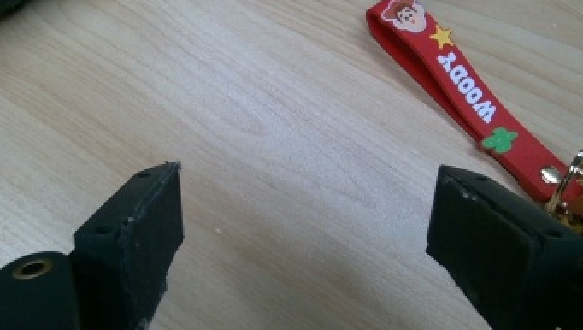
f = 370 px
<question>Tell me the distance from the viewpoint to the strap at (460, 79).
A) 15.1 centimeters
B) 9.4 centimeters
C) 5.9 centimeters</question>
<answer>A</answer>
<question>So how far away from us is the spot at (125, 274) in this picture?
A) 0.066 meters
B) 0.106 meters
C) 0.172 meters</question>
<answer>A</answer>
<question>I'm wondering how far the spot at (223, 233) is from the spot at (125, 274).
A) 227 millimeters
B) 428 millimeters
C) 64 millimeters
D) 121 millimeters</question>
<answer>C</answer>
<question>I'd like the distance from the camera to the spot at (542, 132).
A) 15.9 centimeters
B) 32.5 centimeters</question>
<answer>A</answer>
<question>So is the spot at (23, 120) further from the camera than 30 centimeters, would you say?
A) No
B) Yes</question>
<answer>A</answer>
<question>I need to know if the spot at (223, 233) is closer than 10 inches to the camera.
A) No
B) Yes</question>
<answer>B</answer>
